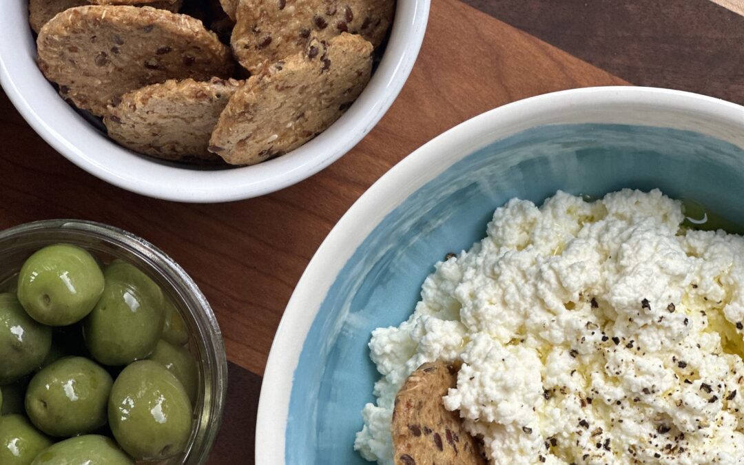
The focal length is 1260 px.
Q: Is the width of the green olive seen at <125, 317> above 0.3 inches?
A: Yes.
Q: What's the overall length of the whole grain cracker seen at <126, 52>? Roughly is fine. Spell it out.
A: Two inches.
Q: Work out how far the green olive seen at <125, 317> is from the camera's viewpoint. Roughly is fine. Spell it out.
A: Twelve inches.
